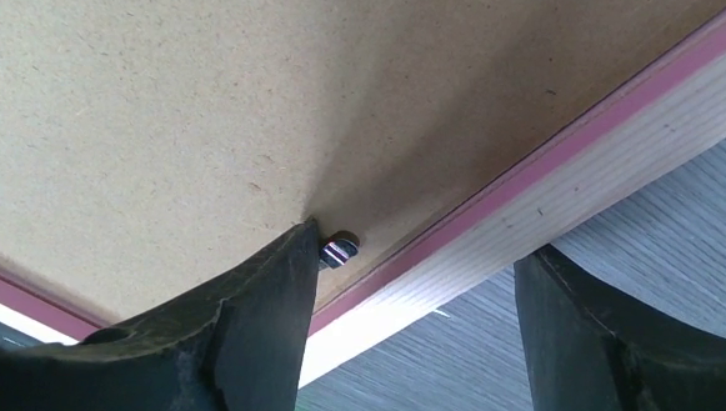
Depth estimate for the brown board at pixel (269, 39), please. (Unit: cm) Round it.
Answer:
12 cm.
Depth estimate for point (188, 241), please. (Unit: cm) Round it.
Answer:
18 cm.
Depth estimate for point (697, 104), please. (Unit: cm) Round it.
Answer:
9 cm.
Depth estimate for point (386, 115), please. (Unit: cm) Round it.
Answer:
13 cm.
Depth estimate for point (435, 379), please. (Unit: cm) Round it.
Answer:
21 cm.
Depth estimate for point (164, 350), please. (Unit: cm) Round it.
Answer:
7 cm.
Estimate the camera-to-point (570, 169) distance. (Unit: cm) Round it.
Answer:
11 cm.
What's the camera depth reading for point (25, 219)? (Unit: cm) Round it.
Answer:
20 cm.
